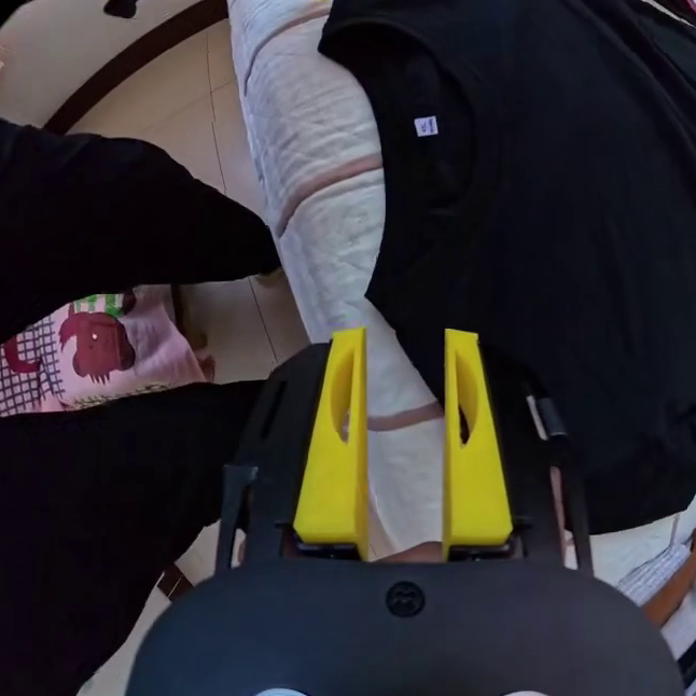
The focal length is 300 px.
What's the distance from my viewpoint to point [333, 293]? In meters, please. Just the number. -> 0.251
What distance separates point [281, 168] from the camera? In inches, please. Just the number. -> 9.4
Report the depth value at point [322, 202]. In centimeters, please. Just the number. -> 23.3
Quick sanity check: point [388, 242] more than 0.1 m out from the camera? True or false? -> True
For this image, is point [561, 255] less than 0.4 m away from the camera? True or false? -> True
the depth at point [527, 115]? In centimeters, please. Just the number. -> 17.7
